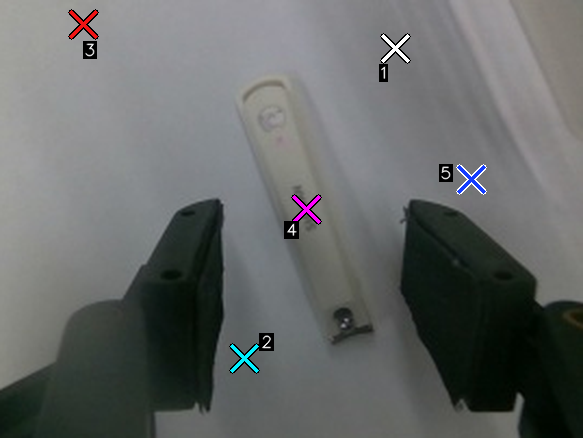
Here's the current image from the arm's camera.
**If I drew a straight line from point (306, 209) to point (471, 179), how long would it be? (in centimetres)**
Around 4.3 centimetres.

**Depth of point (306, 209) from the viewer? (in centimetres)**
Around 12.7 centimetres.

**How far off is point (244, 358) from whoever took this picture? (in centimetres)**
Around 13.0 centimetres.

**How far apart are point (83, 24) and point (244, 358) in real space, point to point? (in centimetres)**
Around 10.6 centimetres.

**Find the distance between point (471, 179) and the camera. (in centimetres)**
Around 12.2 centimetres.

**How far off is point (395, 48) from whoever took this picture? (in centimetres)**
Around 12.3 centimetres.

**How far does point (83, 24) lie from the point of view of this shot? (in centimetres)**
Around 13.3 centimetres.

